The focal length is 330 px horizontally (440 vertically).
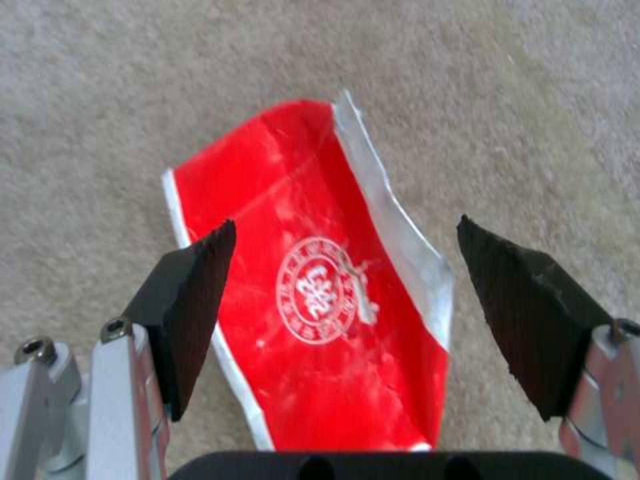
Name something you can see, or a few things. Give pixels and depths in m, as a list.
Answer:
- flat red wrapper [313, 293]: 0.163 m

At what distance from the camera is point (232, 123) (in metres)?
0.201

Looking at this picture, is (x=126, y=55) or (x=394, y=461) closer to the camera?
(x=394, y=461)

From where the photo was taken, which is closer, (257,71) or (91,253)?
(91,253)

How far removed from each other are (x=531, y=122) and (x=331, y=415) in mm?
214

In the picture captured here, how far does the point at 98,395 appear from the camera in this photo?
2.45 inches

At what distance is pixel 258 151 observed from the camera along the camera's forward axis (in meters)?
0.170

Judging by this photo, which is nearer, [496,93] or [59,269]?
[59,269]

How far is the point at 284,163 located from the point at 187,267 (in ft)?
0.290

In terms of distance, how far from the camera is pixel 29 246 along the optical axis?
0.160 metres

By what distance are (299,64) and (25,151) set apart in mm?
165

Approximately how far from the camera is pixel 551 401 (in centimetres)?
8.5

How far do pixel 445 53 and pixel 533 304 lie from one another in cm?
20.5

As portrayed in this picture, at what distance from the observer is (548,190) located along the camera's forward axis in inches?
8.55

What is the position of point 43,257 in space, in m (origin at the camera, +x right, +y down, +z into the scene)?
(-0.137, 0.007, 0.159)

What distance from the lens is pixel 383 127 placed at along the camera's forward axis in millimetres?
216

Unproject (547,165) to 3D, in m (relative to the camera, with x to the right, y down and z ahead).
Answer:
(0.158, -0.039, 0.225)

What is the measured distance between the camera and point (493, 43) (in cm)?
26.3
